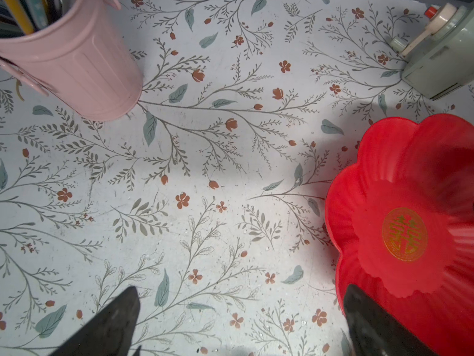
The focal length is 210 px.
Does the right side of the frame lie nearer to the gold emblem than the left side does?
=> Yes
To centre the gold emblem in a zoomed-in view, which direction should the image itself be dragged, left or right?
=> Left
